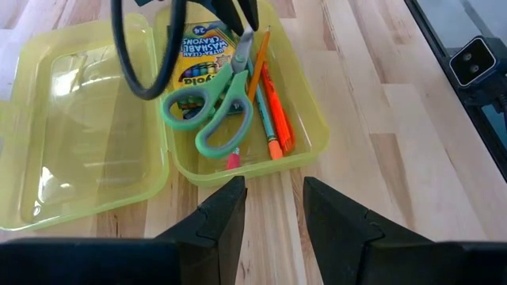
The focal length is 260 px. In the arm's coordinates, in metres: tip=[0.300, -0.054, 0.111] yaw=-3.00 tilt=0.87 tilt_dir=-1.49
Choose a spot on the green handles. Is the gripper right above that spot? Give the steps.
Green handles: pixel (214, 119)
Where the gripper would land: (257, 238)
Offset right in the picture ≈ -0.041 m
Offset up in the picture ≈ 0.094 m
Picture right, in the arm's axes = (cos(yaw), sin(yaw)) = (cos(-3.00), sin(-3.00)) = (-0.990, -0.141)
Picture up, in the arm's axes = (-sin(yaw), cos(yaw)) = (0.141, -0.990)
Move = offset right × picture right + offset up × picture up = -0.041 × (-0.990, -0.141) + 0.094 × (0.141, -0.990) = (0.054, -0.087) m
Goal = tip + move = (0.300, -0.054) + (0.054, -0.087) = (0.354, -0.141) m
Length of the move = √(0.054² + (-0.087)²) = 0.102 m
Lined up (within 0.02 m)? 0.102 ≥ 0.02, so no
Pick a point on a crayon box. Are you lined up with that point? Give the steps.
Crayon box: pixel (198, 55)
Where the gripper would land: (257, 238)
Offset right in the picture ≈ -0.065 m
Offset up in the picture ≈ 0.176 m
Picture right, in the arm's axes = (cos(yaw), sin(yaw)) = (cos(-3.00), sin(-3.00)) = (-0.990, -0.141)
Picture up, in the arm's axes = (-sin(yaw), cos(yaw)) = (0.141, -0.990)
Move = offset right × picture right + offset up × picture up = -0.065 × (-0.990, -0.141) + 0.176 × (0.141, -0.990) = (0.089, -0.165) m
Goal = tip + move = (0.300, -0.054) + (0.089, -0.165) = (0.389, -0.219) m
Length of the move = √(0.089² + (-0.165)²) = 0.187 m
Lined up (within 0.02 m)? 0.187 ≥ 0.02, so no
